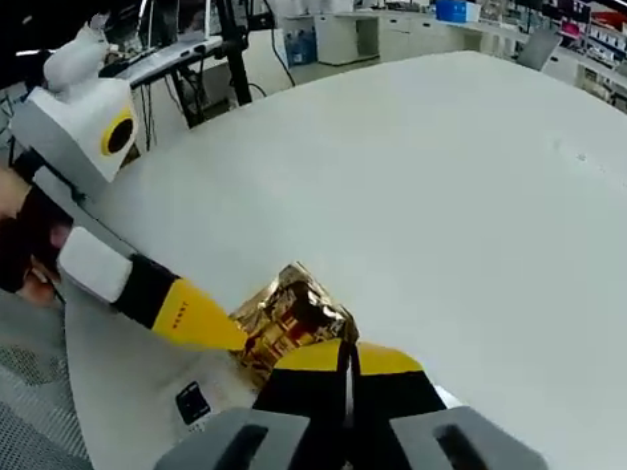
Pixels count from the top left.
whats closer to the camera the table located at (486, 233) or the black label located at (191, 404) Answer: the black label
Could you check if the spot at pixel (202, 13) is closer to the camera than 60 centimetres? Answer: yep
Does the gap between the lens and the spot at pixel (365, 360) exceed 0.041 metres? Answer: yep
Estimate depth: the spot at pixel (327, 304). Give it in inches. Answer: 5.5 inches
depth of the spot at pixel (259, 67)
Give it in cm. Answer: 171.2 centimetres
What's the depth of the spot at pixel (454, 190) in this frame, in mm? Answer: 226 millimetres
